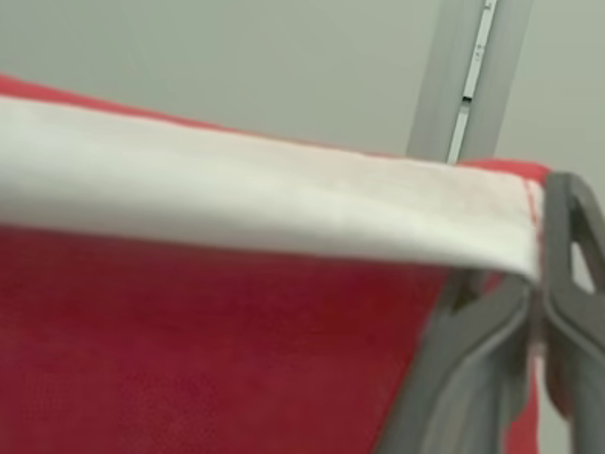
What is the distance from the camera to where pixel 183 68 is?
2.411 ft

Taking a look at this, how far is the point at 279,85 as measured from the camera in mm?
705

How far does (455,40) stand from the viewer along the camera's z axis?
2.138 ft

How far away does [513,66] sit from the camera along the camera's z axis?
0.640 m

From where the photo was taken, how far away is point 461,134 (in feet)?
2.163

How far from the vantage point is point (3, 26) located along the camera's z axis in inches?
31.24

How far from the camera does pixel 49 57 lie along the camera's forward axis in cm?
77.9

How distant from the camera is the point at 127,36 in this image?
751mm
